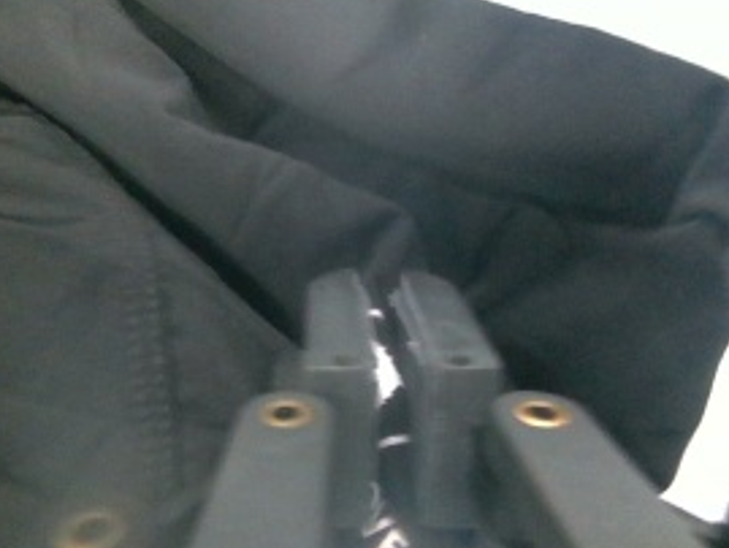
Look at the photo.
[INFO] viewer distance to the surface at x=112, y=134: 13 centimeters.
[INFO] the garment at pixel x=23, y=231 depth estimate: 13 centimeters.
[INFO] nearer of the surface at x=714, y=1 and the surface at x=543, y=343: The surface at x=543, y=343.
